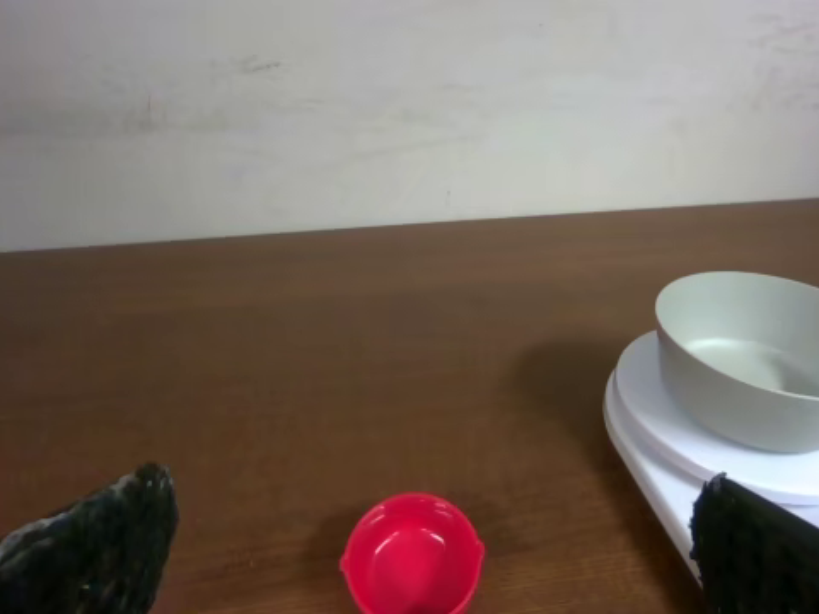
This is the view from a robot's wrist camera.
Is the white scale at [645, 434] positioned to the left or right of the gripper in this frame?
Right.
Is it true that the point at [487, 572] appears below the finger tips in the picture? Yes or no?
Yes.
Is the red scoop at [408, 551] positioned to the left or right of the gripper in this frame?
Left.
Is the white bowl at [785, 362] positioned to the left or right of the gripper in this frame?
Right.
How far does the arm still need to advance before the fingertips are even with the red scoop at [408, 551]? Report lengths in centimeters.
Roughly 10.7cm.
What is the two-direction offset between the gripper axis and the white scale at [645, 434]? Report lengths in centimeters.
Right: 10.8cm, then down: 11.8cm.
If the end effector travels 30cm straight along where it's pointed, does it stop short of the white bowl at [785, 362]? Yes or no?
No.
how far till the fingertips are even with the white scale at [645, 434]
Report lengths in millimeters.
Roughly 165mm.
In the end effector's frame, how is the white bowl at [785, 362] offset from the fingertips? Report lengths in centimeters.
Right: 20.2cm, then down: 10.1cm, then forward: 20.9cm.
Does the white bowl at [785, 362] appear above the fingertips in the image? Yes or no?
Yes.
